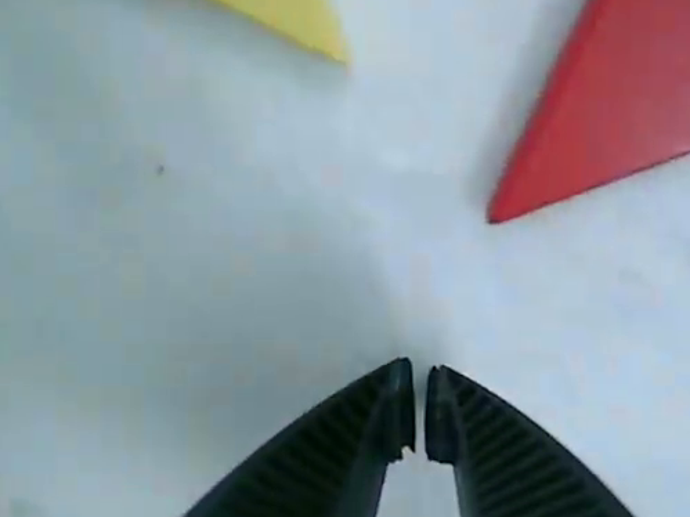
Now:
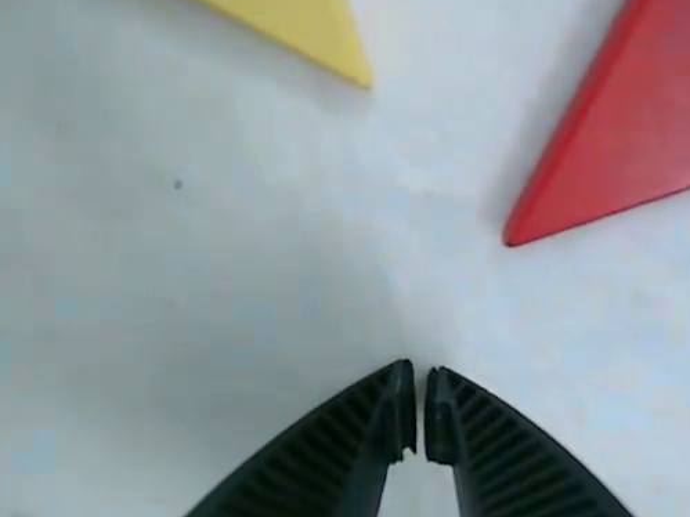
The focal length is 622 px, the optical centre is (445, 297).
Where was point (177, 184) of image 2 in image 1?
[161, 172]
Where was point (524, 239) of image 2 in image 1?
[508, 216]
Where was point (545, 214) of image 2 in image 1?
[527, 190]
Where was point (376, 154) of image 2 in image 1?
[357, 135]
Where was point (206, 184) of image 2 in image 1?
[190, 171]
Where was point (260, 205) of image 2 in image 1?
[244, 190]
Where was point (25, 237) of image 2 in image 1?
[16, 229]
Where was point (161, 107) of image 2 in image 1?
[141, 95]
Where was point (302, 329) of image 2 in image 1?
[291, 314]
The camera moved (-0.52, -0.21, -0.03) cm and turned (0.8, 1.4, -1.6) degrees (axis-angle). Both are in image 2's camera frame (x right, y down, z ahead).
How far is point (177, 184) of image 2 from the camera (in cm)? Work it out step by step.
Match in image 1: (161, 172)
Lens distortion: small
With the camera's turn undone = (161, 172) rotated by (-0.8, -1.4, 1.6) degrees = (147, 171)
Disparity in x = 147 − 177 = -30 px
Pixels from centre = 147 − 445 = -298 px
Depth = (focal length × move right − pixels from centre × move ahead) ÷ disparity = (622 × (-0.52) − (-298) × (-0.03)) ÷ (-30) = (-323.44 − 8.94) ÷ (-30) = -332.38 ÷ (-30) = 11.1 cm
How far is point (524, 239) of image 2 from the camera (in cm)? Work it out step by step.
Match in image 1: (508, 216)
Lens distortion: small
With the camera's turn undone = (508, 216) rotated by (-0.8, -1.4, 1.6) degrees = (495, 227)
Disparity in x = 495 − 524 = -29 px
Pixels from centre = 495 − 445 = 50 px
Depth = (focal length × move right − pixels from centre × move ahead) ÷ disparity = (622 × (-0.52) − 50 × (-0.03)) ÷ (-29) = (-323.44 − (-1.5)) ÷ (-29) = -321.94 ÷ (-29) = 11.1 cm
